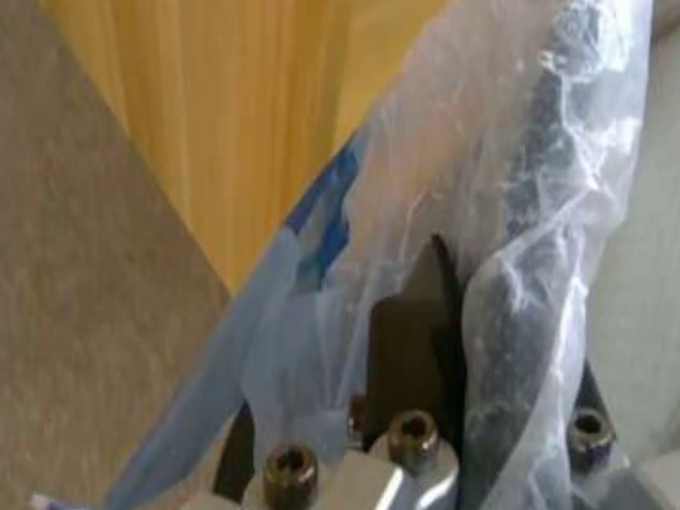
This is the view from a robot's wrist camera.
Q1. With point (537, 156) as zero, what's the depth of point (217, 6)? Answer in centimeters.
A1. 21.0 centimetres.

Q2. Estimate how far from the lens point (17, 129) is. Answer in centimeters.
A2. 50.9 centimetres.

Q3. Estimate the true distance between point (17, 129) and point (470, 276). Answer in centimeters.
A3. 48.7 centimetres.

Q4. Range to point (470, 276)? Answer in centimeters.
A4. 11.5 centimetres.

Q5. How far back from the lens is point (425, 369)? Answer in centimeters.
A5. 10.7 centimetres.

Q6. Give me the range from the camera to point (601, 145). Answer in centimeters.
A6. 10.8 centimetres.

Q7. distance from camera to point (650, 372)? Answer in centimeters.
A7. 12.4 centimetres.

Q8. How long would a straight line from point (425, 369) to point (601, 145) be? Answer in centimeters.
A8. 4.4 centimetres.

